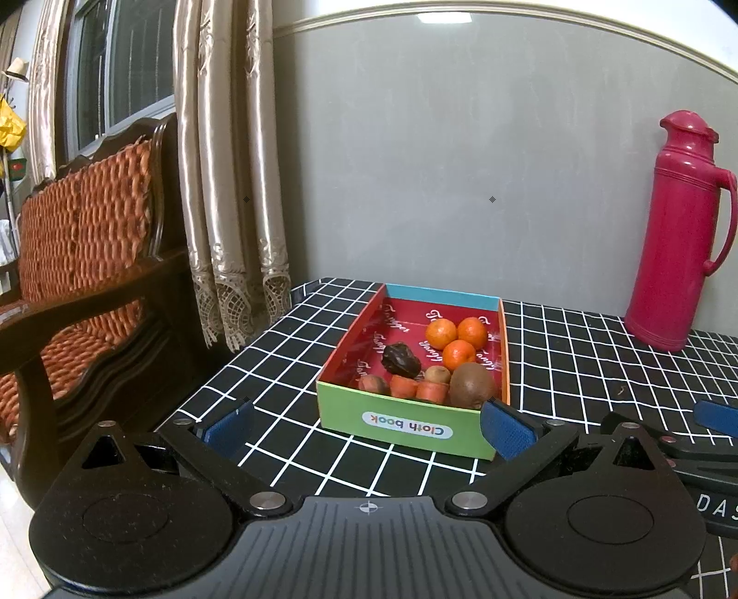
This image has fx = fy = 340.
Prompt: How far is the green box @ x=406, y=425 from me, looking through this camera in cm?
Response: 28.3

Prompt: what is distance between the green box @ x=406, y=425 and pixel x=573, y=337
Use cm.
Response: 33.9

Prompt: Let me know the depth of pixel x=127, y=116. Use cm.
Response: 100.5

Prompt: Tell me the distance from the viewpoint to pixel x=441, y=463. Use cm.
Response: 28.1

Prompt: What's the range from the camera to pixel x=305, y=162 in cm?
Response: 64.7

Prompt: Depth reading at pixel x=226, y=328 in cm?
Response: 67.1

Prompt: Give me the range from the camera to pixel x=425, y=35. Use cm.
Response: 45.3

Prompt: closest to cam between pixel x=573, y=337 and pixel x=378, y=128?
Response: pixel x=573, y=337

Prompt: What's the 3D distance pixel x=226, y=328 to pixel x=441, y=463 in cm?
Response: 53.9

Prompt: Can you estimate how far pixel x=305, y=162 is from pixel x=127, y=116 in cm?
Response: 111.2

